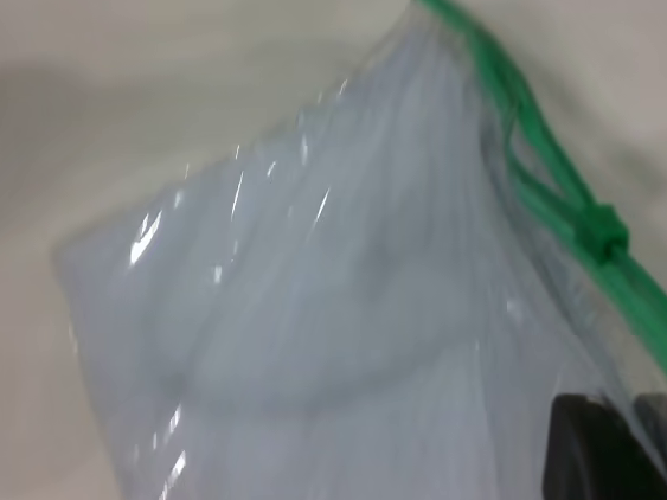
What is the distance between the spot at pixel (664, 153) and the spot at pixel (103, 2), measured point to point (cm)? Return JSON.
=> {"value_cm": 33.8}
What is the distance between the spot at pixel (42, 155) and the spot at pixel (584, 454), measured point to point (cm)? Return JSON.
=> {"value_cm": 36.1}
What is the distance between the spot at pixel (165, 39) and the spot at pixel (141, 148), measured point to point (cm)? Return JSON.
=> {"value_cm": 7.9}
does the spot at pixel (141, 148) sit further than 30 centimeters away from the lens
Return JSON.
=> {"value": true}
